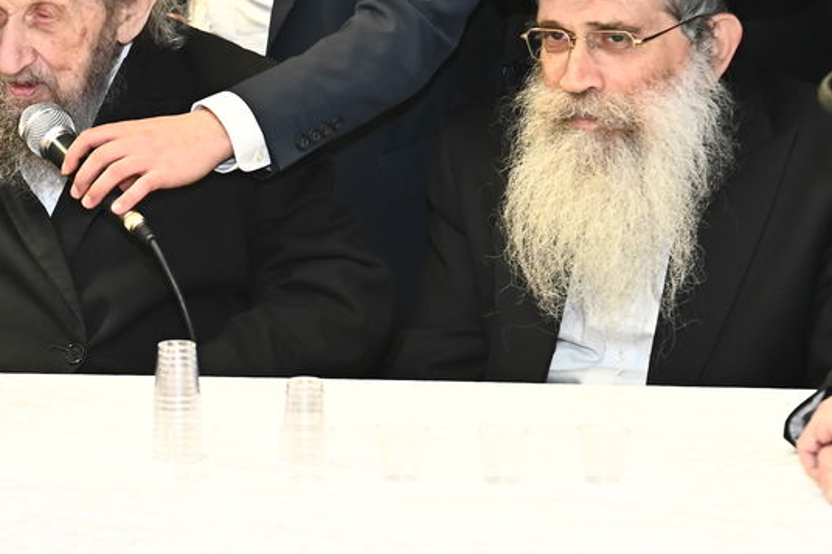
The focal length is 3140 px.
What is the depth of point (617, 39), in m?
2.958
